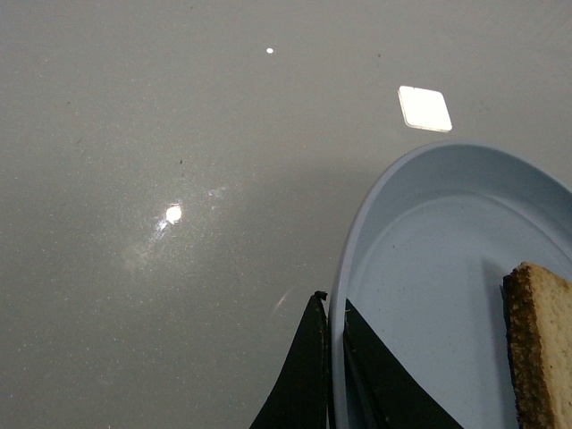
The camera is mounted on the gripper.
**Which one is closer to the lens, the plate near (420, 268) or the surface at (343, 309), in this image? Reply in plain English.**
The surface at (343, 309) is closer to the camera.

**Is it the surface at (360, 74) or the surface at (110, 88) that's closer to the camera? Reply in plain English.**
The surface at (110, 88), I think.

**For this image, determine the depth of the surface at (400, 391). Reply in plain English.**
Approximately 2.6 in.

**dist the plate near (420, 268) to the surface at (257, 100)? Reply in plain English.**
Around 5.6 in, point to point.

